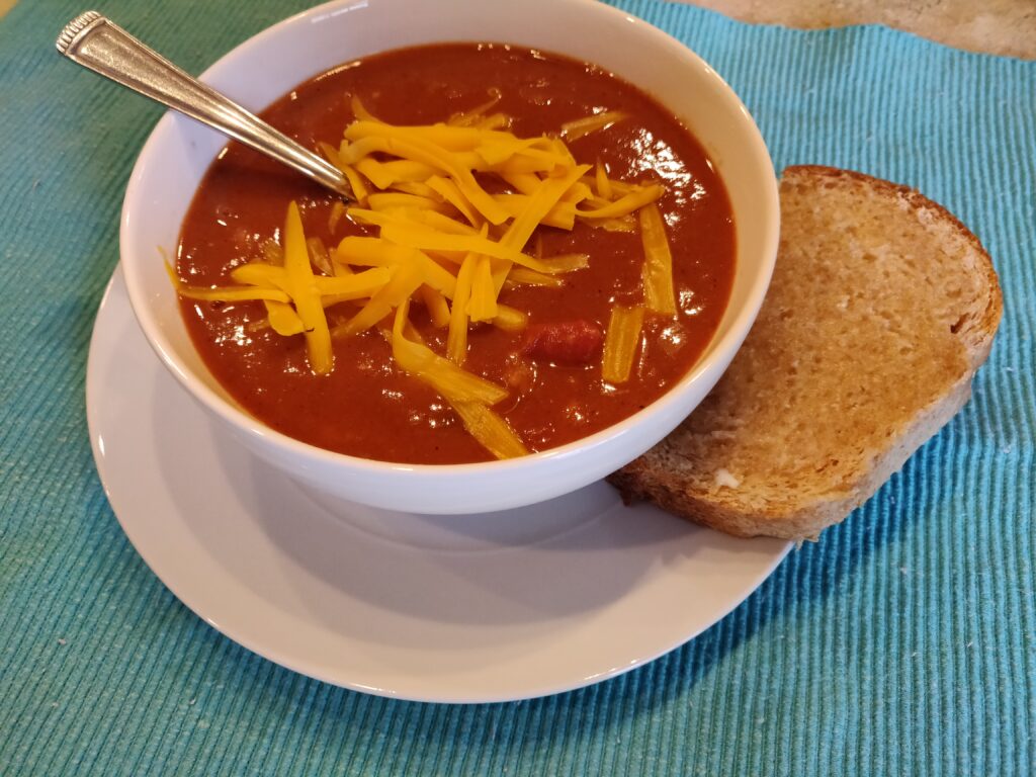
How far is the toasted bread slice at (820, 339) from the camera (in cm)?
20.9
